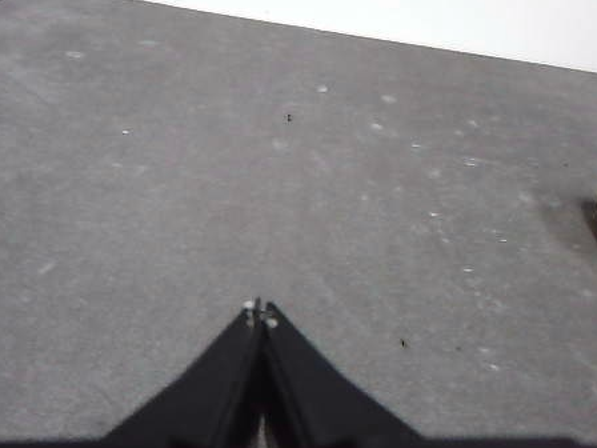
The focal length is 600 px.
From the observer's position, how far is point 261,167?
0.431 meters

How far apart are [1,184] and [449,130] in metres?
0.366

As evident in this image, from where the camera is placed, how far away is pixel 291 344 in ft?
0.362

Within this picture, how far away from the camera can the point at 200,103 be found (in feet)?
1.656

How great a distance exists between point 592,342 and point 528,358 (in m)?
0.044

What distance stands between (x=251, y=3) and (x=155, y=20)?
115 mm

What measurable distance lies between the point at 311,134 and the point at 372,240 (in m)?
0.143

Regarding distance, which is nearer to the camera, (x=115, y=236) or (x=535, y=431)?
(x=535, y=431)

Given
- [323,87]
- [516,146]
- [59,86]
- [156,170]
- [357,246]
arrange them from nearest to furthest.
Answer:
[357,246], [156,170], [59,86], [516,146], [323,87]

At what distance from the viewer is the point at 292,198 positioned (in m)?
0.403

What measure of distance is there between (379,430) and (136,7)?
709mm

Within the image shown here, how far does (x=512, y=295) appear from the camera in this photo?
35.7 cm

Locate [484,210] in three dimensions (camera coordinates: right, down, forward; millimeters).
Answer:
(130, -10, 433)

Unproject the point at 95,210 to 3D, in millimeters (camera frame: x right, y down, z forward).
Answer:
(-122, -8, 356)

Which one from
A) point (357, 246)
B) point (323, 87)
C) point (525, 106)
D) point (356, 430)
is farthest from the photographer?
point (525, 106)

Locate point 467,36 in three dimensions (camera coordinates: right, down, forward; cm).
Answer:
(19.8, -22.1, 72.0)

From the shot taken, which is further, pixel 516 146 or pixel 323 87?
pixel 323 87

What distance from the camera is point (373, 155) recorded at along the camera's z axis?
1.561 feet

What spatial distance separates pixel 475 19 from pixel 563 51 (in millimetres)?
113

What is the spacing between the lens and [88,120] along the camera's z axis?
17.54 inches

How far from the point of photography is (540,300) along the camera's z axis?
0.356m

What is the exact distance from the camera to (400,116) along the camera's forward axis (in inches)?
21.58

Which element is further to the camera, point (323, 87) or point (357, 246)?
point (323, 87)
